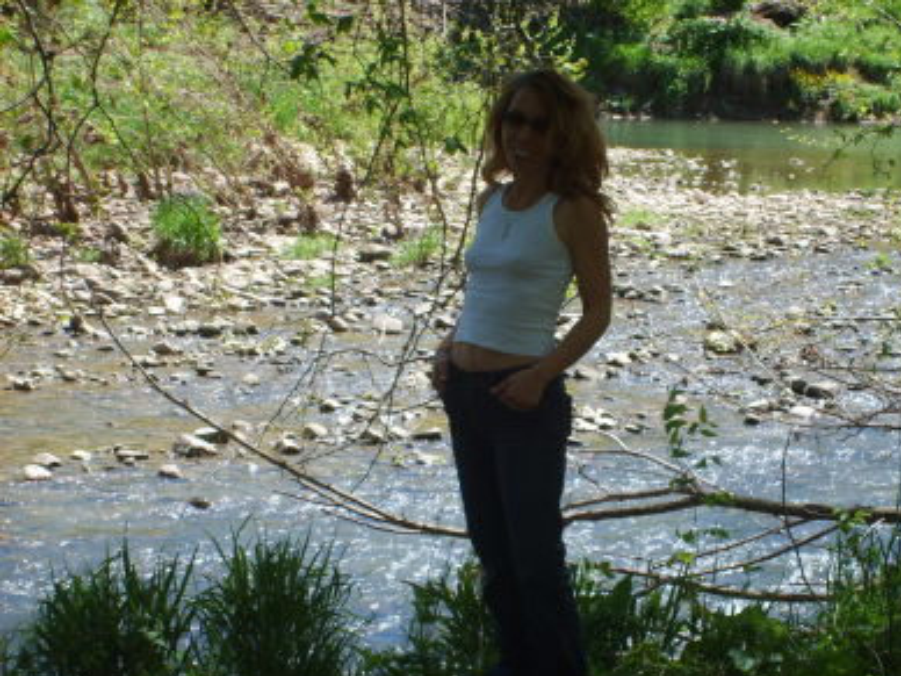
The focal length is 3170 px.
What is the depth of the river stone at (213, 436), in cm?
1887.7
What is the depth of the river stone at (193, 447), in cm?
1830.7
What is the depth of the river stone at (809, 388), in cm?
1852.7
